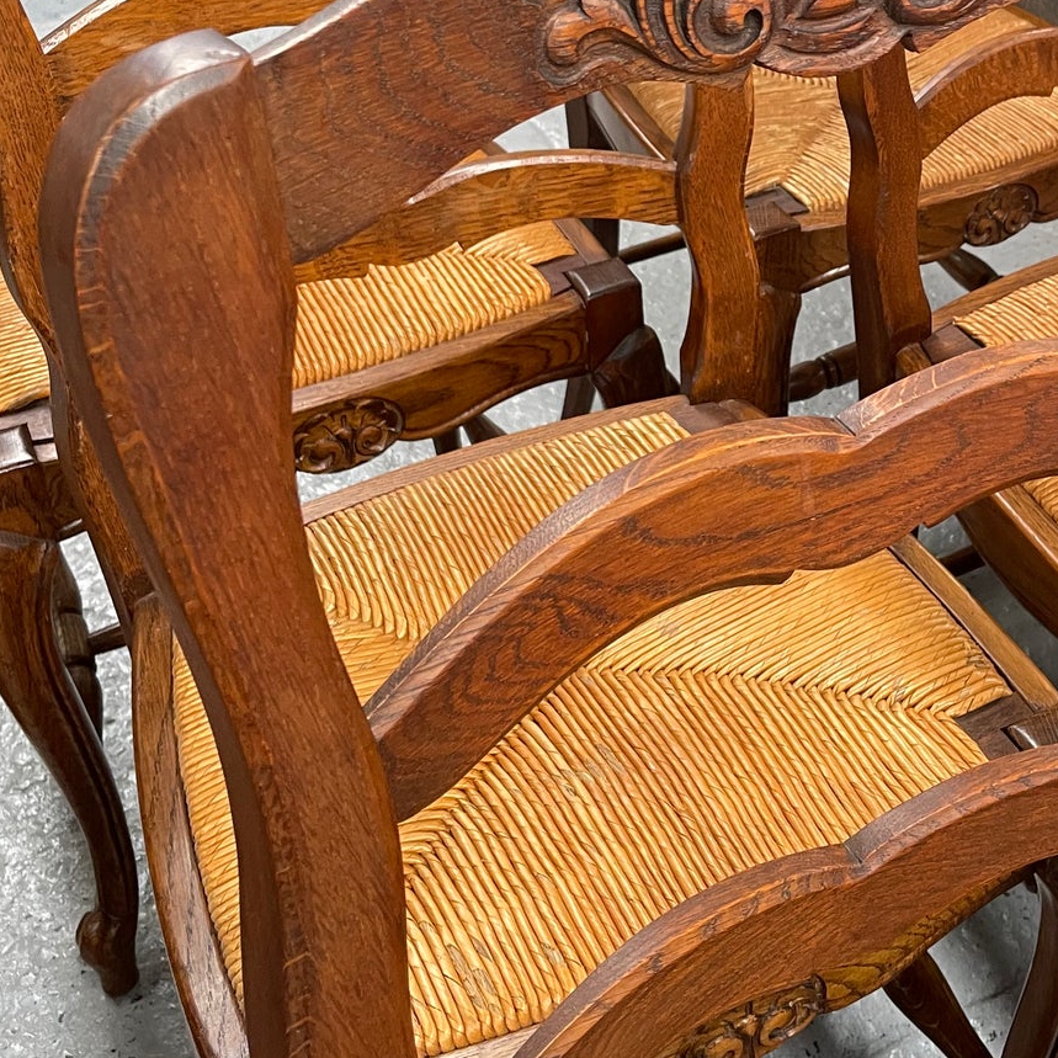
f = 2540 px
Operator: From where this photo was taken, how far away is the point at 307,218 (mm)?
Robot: Its depth is about 787 mm.
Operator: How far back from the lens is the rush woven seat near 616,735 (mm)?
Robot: Approximately 1216 mm.
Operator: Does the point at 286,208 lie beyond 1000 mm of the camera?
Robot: no
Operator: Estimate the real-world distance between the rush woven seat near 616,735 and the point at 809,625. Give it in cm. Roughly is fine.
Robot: Approximately 12 cm.
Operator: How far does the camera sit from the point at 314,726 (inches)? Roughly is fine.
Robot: It's about 32 in away.
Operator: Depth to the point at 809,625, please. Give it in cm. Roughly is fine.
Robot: 129 cm or so.
